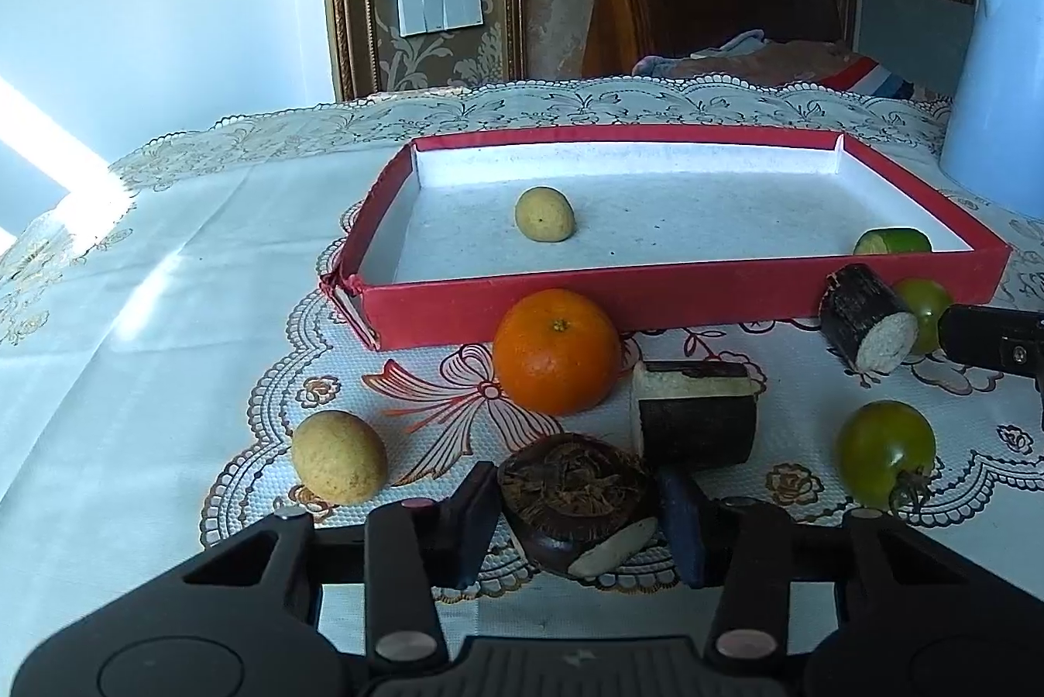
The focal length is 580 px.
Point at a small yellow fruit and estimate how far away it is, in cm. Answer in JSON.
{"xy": [543, 210], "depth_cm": 29.0}
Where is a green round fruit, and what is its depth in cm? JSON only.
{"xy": [887, 444], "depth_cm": 15.1}
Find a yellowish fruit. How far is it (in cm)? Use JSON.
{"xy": [336, 448], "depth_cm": 15.6}
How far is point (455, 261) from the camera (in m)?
0.29
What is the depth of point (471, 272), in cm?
27.8
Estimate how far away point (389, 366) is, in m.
0.22
